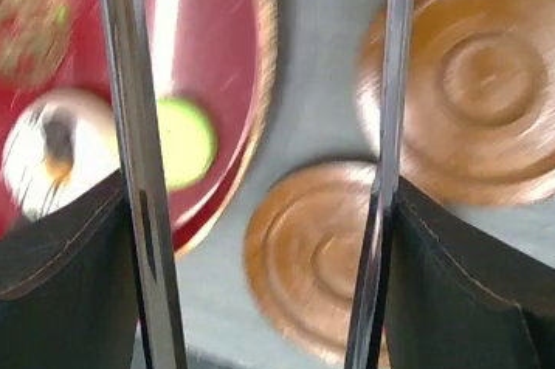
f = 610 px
**After a quarter turn to the right, which edge would the white donut be closer to, the bottom or top?**
top

**In a 1x2 grid whose cells are indexed by increasing x, which cell contains the white donut, column 0 or column 1?**
column 0

